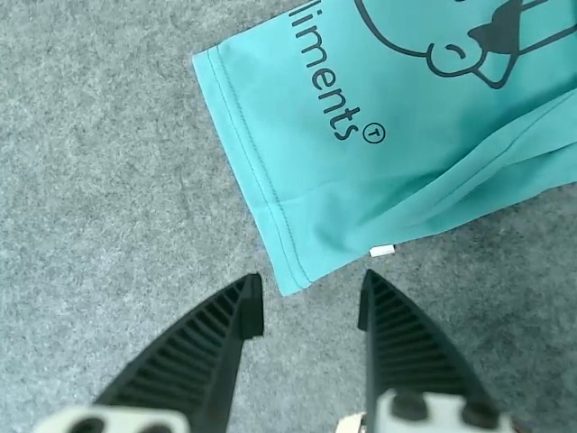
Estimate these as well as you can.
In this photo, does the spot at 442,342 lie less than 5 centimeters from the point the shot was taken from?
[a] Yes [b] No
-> [b] No
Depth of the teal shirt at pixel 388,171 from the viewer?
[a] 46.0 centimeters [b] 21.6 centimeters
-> [b] 21.6 centimeters
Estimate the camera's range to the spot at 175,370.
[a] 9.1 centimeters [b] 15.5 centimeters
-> [a] 9.1 centimeters
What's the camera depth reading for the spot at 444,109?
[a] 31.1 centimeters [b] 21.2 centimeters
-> [b] 21.2 centimeters
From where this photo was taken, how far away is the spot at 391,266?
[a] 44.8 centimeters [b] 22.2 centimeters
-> [b] 22.2 centimeters
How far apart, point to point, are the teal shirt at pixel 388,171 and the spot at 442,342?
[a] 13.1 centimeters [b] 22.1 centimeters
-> [a] 13.1 centimeters
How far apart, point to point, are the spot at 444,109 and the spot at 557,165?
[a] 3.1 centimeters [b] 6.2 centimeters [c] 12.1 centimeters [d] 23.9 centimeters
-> [b] 6.2 centimeters
